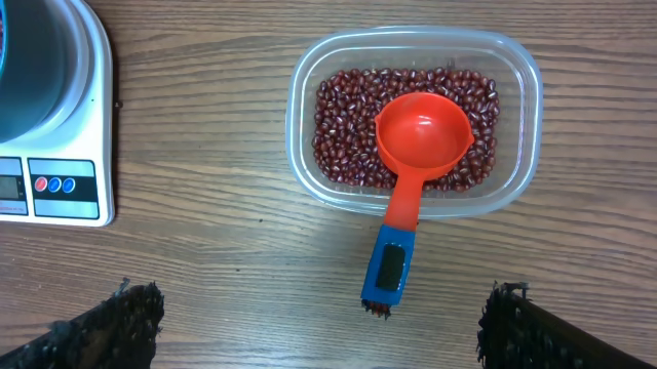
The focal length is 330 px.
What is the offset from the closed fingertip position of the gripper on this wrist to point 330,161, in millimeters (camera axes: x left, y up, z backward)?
(-3, 51, -163)

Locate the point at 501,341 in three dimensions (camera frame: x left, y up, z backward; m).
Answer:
(-0.046, -0.042, -0.087)

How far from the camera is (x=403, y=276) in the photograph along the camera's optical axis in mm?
194

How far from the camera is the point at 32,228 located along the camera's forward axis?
32.9 centimetres

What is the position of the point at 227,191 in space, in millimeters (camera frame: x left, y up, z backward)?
(90, -8, -304)

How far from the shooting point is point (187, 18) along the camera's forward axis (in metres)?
0.303

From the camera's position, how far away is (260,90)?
0.974ft

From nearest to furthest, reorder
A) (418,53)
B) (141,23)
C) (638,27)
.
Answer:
(418,53), (638,27), (141,23)

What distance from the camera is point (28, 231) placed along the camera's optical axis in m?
0.330

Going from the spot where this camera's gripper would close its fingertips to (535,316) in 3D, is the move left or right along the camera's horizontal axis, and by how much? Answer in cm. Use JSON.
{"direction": "right", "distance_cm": 4.8}

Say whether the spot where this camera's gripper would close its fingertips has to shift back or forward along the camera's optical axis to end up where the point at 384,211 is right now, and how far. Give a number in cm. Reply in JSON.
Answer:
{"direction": "forward", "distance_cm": 12.7}

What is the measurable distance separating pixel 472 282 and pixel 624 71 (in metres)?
0.206

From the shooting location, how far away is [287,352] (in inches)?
11.92

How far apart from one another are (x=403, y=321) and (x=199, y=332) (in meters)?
0.190

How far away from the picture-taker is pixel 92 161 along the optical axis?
0.296 meters

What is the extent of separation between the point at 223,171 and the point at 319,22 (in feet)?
0.517

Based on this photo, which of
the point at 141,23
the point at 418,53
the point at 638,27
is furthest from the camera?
the point at 141,23

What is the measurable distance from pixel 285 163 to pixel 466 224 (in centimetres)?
16.3

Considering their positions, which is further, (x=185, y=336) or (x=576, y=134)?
(x=185, y=336)

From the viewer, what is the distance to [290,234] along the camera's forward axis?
0.978 ft

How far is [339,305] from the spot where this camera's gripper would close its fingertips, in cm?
21.4

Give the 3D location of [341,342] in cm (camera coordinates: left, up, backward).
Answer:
(-1.4, -14.3, -29.6)

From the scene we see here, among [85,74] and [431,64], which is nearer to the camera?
[431,64]

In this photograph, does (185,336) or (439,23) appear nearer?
(439,23)

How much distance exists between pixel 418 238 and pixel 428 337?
87mm

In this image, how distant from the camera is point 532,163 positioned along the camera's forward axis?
0.202m

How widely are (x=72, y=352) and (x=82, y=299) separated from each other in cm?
33.7
